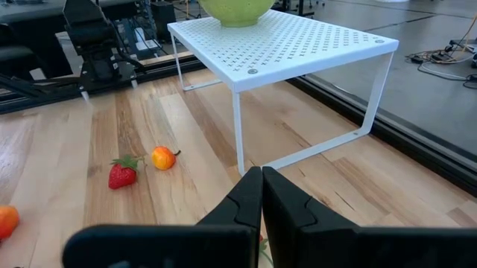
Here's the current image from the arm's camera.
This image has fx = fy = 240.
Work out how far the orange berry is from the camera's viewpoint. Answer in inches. 12.8
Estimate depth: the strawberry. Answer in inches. 11.9
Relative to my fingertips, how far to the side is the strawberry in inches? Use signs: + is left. 6.2
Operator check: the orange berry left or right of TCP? left
